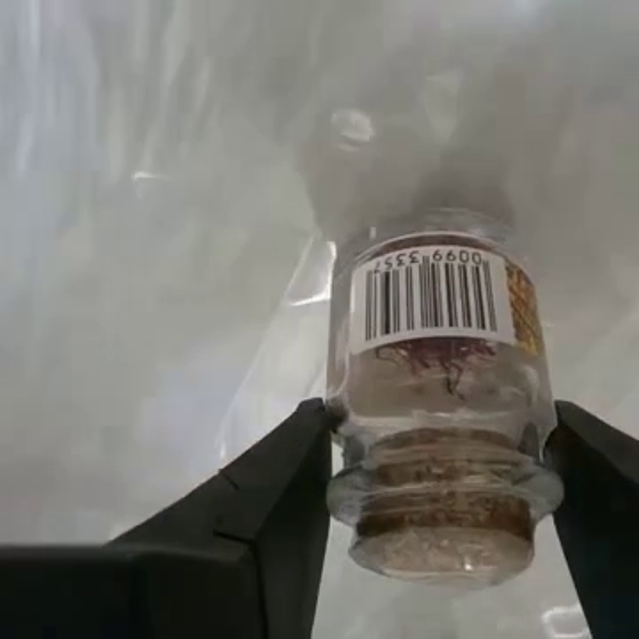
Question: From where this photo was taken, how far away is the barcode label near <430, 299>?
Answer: 3.9 in

